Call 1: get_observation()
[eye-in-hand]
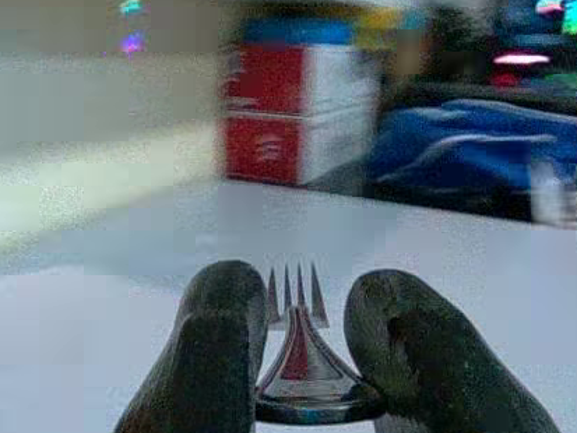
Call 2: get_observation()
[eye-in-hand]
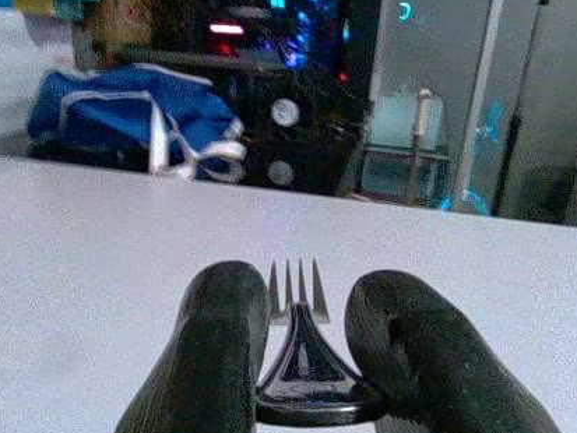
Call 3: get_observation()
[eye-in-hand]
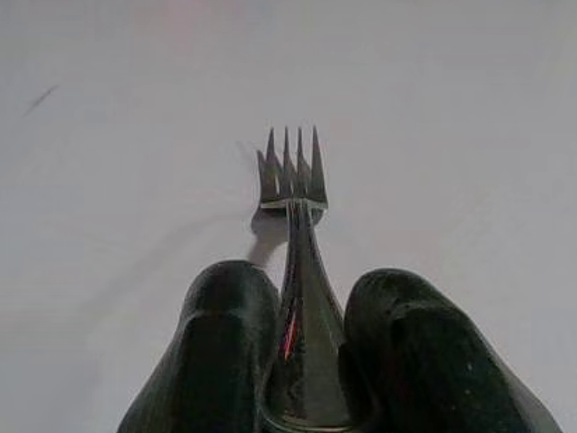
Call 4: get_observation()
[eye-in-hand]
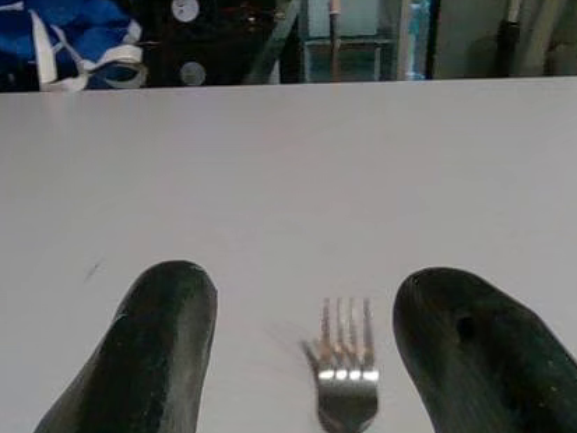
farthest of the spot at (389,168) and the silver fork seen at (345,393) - The spot at (389,168).
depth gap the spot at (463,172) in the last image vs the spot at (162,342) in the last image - 36.5 centimetres.
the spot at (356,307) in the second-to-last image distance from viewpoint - 9.0 centimetres.
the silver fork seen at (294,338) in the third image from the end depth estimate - 10.5 centimetres.
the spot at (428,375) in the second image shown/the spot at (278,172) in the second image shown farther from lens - The spot at (278,172) in the second image shown.
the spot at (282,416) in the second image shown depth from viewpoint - 8.2 centimetres.
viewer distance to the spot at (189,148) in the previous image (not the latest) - 22.5 centimetres.
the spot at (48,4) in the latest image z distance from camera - 79.3 centimetres.
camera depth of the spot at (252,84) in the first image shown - 85.6 centimetres.
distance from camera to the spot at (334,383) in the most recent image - 23.2 centimetres.
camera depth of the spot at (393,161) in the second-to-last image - 22.9 centimetres.
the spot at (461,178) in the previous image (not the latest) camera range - 22.5 centimetres.
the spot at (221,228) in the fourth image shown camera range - 36.6 centimetres.
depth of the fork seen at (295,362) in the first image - 9.8 centimetres.
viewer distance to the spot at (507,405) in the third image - 6.3 centimetres.
